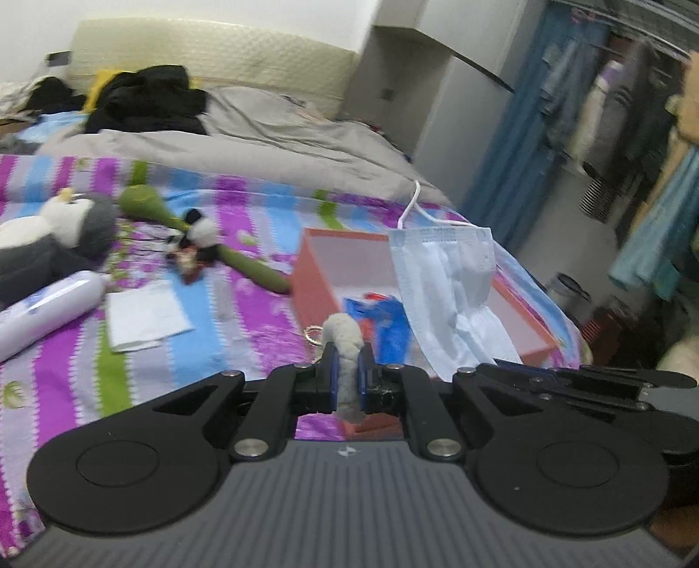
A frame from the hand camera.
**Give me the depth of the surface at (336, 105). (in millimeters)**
2033 millimeters

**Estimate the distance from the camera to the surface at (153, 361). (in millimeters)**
357 millimeters

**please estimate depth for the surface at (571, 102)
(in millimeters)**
1160 millimeters

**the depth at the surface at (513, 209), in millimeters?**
2242 millimeters

